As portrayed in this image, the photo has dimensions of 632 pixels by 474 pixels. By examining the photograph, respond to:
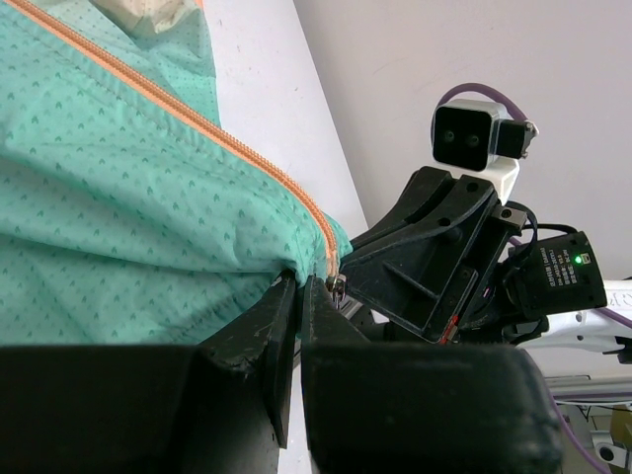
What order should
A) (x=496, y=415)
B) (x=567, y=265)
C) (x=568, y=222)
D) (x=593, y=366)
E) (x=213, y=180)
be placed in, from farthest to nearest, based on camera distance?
1. (x=593, y=366)
2. (x=568, y=222)
3. (x=567, y=265)
4. (x=213, y=180)
5. (x=496, y=415)

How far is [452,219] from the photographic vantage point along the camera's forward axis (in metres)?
0.220

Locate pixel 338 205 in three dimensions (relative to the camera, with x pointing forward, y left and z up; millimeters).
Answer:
(677, -39, 60)

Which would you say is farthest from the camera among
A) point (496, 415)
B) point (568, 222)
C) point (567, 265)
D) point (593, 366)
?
point (593, 366)

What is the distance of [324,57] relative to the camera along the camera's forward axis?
79.6 centimetres

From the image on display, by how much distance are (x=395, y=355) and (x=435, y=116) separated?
269 millimetres

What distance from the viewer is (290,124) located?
597 millimetres

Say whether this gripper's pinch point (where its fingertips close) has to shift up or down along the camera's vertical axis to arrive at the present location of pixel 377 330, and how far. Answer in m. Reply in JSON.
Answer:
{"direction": "down", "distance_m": 0.109}

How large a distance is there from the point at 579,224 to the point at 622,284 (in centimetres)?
29.9

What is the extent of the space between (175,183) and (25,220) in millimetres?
62

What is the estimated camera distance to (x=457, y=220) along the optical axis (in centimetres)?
22.0

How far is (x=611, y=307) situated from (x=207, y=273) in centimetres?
40.8

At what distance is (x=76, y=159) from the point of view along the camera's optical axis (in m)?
0.136

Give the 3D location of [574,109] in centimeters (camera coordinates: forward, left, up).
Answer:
(62.2, -41.9, 21.3)

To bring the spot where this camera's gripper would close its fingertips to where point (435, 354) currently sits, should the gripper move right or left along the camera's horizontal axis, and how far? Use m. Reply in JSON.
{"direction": "right", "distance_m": 0.017}

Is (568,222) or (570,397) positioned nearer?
(568,222)

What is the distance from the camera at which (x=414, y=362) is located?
0.110ft

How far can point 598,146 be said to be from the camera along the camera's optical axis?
61.8 centimetres

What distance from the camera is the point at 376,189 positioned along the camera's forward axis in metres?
0.804

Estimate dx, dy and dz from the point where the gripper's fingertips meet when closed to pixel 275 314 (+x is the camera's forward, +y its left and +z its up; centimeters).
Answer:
(-4.8, 0.5, -0.3)

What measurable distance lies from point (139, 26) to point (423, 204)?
271 mm

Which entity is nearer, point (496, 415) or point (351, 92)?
point (496, 415)

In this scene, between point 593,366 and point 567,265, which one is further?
point 593,366

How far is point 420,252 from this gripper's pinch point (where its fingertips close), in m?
0.101

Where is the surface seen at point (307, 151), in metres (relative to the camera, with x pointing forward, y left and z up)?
(0.625, 0.014, 0.143)

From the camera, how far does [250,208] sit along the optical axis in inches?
5.37

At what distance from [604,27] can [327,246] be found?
2.272 feet
